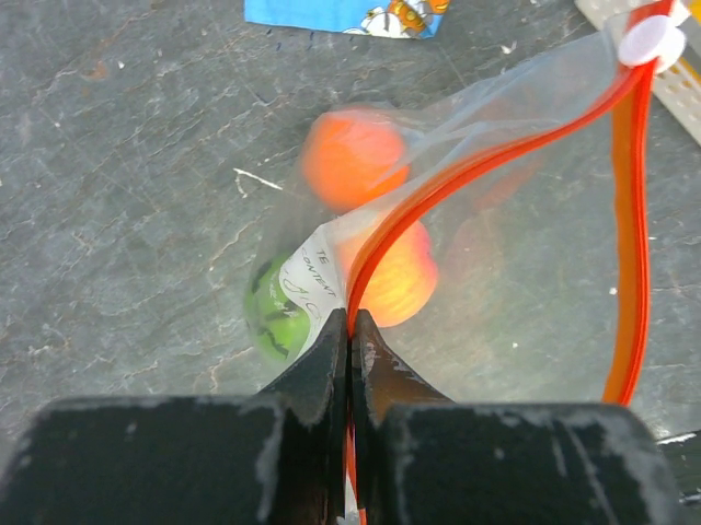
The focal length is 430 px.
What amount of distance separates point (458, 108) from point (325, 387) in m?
0.329

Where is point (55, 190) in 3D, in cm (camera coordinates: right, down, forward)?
(-25.3, -6.0, 35.4)

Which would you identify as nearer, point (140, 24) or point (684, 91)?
point (684, 91)

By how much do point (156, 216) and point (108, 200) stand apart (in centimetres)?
4.1

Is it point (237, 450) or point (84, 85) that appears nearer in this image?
point (237, 450)

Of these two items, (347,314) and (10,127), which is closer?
(347,314)

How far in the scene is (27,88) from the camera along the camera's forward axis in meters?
0.343

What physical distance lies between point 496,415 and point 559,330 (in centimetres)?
38.4

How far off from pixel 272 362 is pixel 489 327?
193 millimetres

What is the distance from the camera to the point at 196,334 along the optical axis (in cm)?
37.2

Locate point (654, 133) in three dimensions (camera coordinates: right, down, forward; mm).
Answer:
(248, -107, 352)

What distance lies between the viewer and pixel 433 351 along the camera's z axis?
37.6 centimetres

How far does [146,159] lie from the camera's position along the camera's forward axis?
0.351m

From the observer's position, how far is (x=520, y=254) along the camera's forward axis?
36.5cm

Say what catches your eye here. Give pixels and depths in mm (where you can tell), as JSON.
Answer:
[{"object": "orange fruit", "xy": [353, 156]}, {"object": "zip-top bag", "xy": [515, 284], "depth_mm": 369}]

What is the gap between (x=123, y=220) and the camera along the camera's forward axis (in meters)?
0.358

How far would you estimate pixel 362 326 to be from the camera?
4.83 inches

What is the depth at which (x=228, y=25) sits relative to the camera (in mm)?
337
